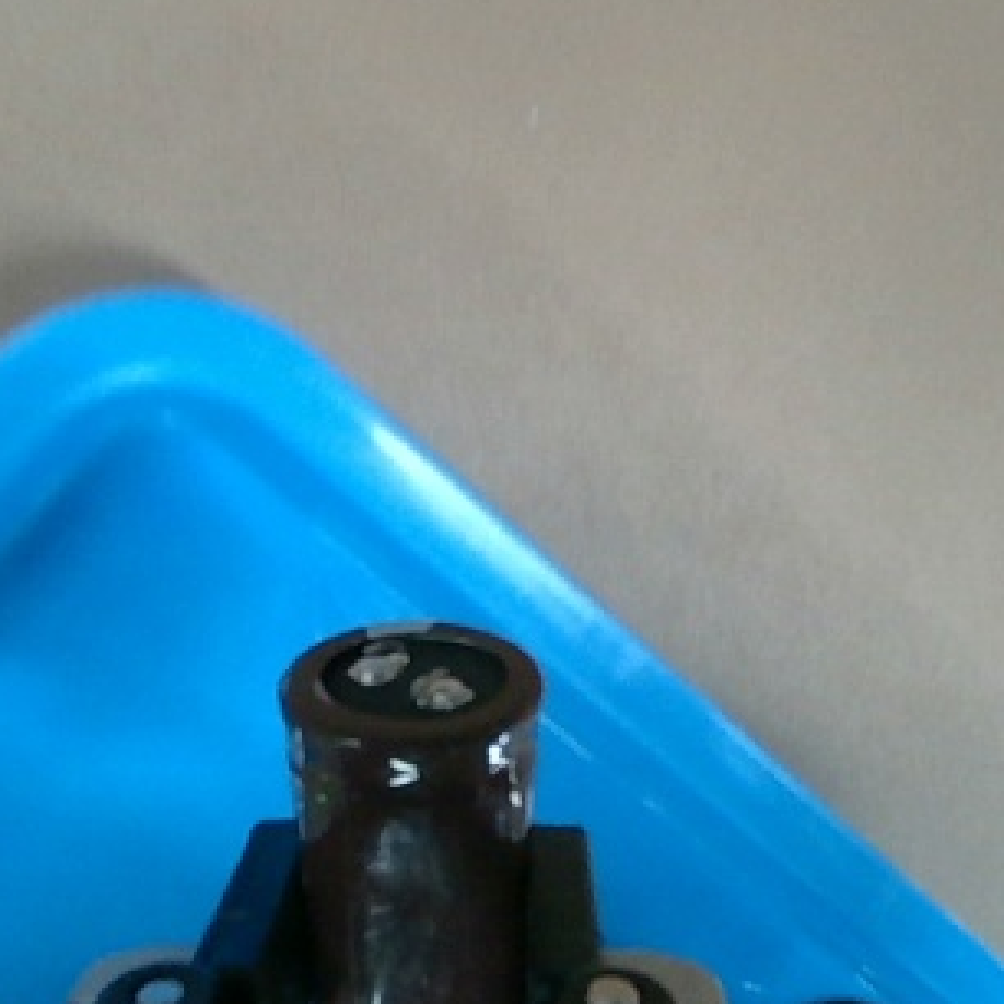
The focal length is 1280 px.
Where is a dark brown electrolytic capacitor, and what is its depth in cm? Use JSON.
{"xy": [408, 713], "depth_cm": 13.8}
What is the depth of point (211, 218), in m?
0.221
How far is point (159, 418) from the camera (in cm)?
21.9
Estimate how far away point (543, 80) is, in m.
0.232
